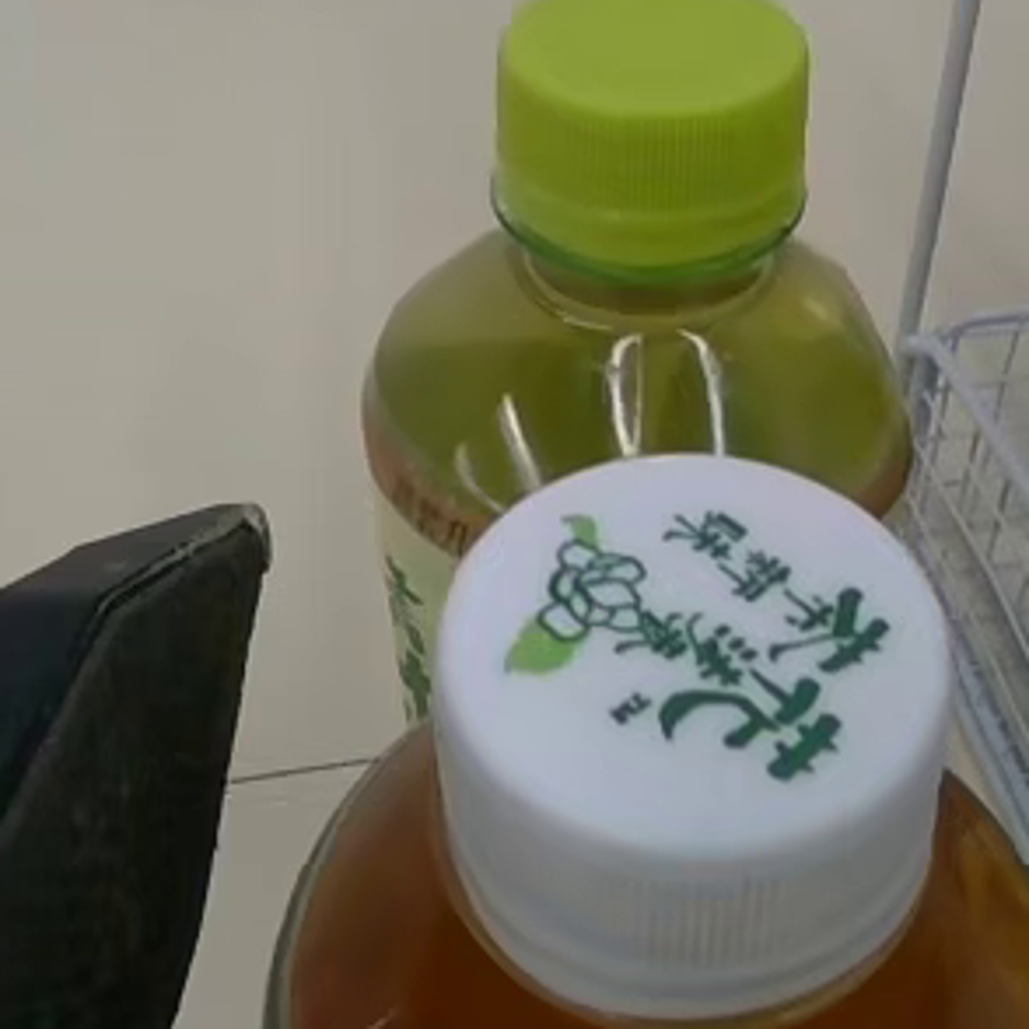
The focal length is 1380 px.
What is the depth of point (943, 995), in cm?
8.5
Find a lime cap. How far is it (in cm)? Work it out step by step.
Location: (649, 82)
Opposite edges: (497, 116), (804, 125)
Span in pixels = sqrt((804 - 497)^2 + (125 - 116)^2) = 307 px
Actual span ≈ 2.8 cm
Distance from the camera = focal length * actual span / span in pixels = 1380 * 2.8 / 307 = 12.6 cm
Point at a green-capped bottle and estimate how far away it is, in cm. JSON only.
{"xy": [642, 309], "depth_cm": 13.2}
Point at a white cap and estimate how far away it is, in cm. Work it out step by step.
Location: (687, 652)
Opposite edges: (693, 456), (693, 1016)
Span in pixels = 1016 - 456 = 560 px
Actual span ≈ 3.1 cm
Distance from the camera = focal length * actual span / span in pixels = 1380 * 3.1 / 560 = 7.6 cm
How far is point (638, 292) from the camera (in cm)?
13.0
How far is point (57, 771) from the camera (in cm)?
6.6
